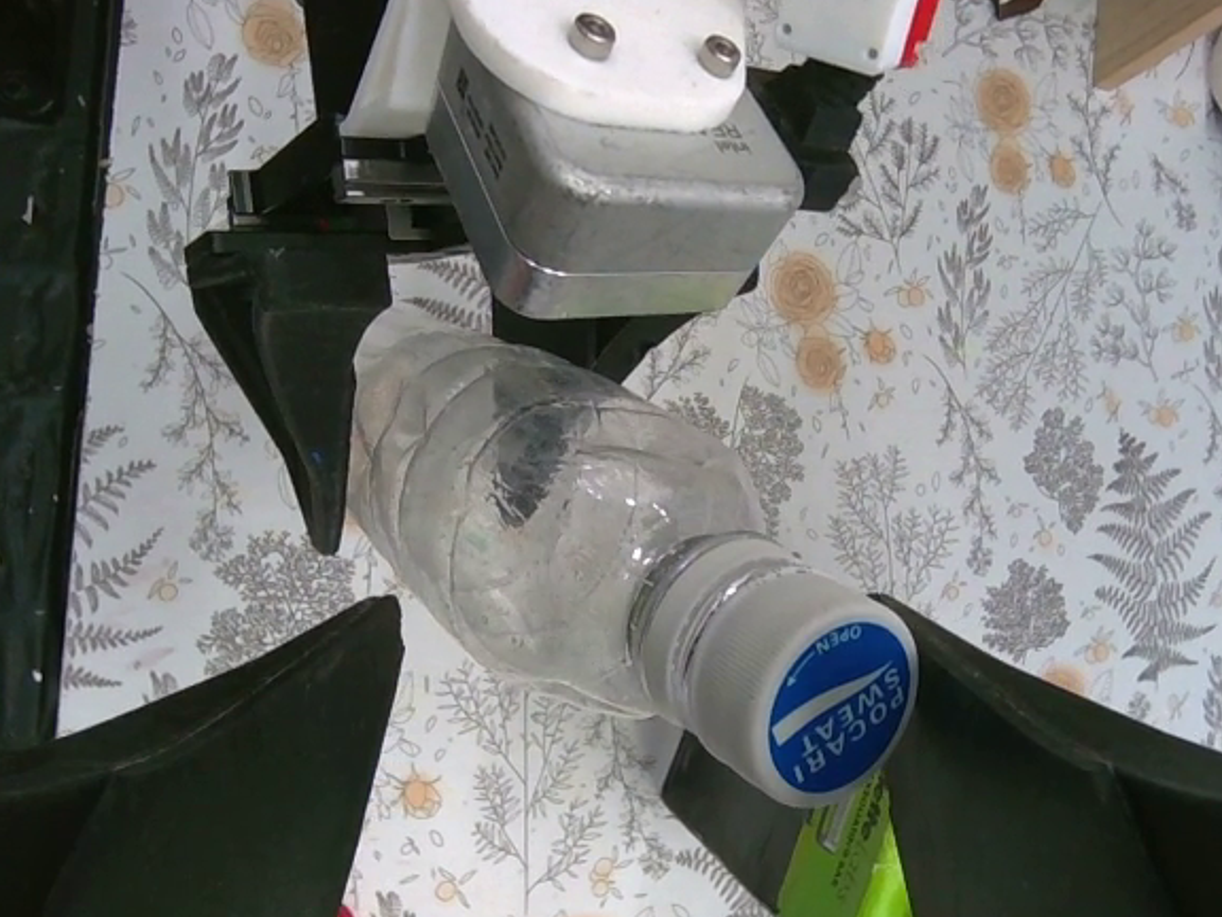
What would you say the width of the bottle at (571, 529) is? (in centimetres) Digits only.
5.4
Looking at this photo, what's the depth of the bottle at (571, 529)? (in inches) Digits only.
5.3
